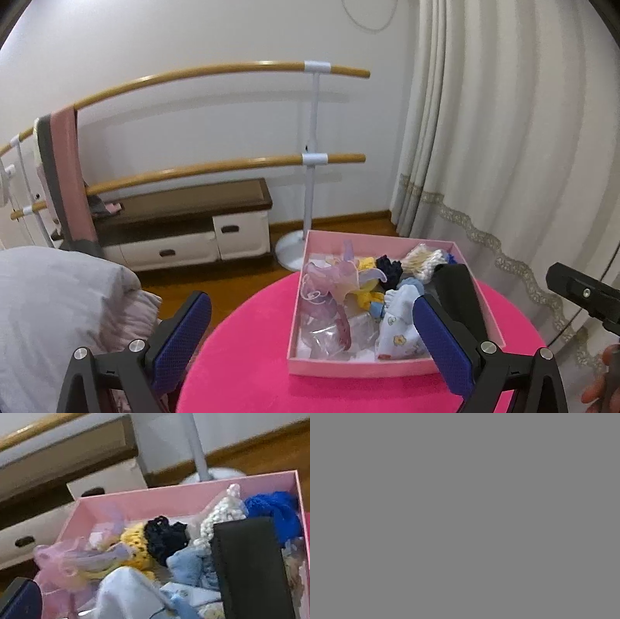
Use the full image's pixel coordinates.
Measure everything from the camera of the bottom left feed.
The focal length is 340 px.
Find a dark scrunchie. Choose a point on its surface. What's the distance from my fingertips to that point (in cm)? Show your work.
Where the fingertips would meet: pixel (183, 577), depth ≈ 12.9 cm
Dark scrunchie: pixel (168, 538), depth ≈ 38.4 cm
Ahead = object depth - fingertip depth = 38.4 - 12.9 = 25.5 cm
Right of the fingertips ≈ -1.6 cm
Down from the fingertips ≈ 2.6 cm
Distance = √(ahead² + right² + down²) = √(25.5² + (-1.6)² + 2.6²) = 25.7 cm
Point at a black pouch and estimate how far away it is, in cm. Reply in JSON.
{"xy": [259, 598], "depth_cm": 28.8}
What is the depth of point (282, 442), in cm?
201.8
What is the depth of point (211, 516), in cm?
35.4
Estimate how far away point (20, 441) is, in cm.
129.6
